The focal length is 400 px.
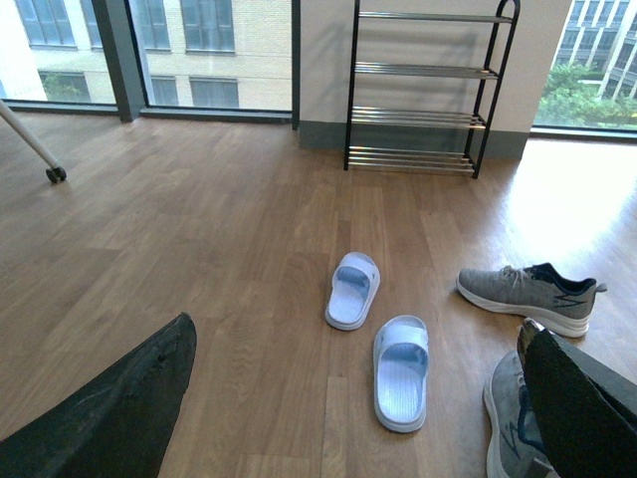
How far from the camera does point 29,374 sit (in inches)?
26.94

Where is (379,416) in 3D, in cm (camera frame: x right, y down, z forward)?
(9.8, 27.4, 62.8)

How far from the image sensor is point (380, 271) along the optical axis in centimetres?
97.2

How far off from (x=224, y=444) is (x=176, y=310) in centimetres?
33.4

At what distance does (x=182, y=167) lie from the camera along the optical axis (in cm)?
154.4

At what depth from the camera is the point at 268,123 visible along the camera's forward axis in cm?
211.9

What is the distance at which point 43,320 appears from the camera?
0.80 meters

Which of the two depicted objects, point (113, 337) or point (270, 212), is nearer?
point (113, 337)

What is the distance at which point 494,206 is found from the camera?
1.29m

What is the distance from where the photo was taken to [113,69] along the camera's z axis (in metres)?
1.98

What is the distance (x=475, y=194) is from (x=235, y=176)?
0.86 m

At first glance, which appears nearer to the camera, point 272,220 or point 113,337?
point 113,337

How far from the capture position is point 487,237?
1.12 m

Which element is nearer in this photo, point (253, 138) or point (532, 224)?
point (532, 224)

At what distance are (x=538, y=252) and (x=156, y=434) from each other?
3.791ft

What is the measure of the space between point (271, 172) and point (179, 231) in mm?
501

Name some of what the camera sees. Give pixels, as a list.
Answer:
- wheeled leg (40,149)

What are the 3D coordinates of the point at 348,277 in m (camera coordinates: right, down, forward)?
(0.068, 0.072, 0.877)
